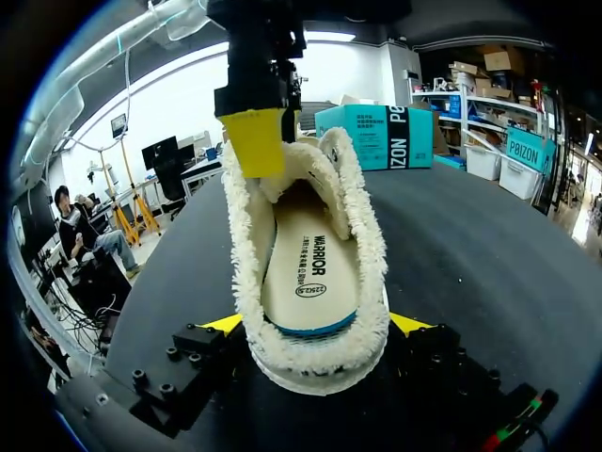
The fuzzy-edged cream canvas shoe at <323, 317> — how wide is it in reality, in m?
0.069 m

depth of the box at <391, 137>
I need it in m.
0.357 m

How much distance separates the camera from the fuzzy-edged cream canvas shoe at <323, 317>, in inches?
3.3 in

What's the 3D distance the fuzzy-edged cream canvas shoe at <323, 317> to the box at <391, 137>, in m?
0.406 m

